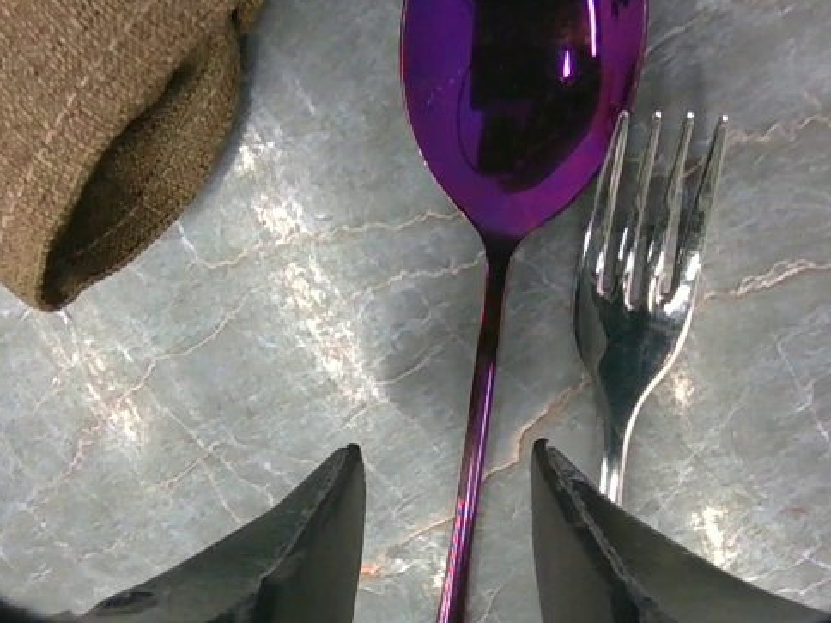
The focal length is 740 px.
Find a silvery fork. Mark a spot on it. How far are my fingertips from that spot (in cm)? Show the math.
Where the fingertips would meet: at (446, 462), depth ≈ 15.0 cm
Silvery fork: at (637, 282), depth ≈ 14.4 cm
Ahead = object depth − fingertip depth = 14.4 − 15.0 = -0.6 cm
Right of the fingertips ≈ 3.7 cm
Down from the fingertips ≈ -3.5 cm
Total distance = √(ahead² + right² + down²) = √((-0.6)² + 3.7² + (-3.5)²) = 5.1 cm
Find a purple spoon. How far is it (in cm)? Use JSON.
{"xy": [521, 31], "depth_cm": 11.4}
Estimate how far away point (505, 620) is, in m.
0.19
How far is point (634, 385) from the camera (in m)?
0.15
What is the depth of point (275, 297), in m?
0.16
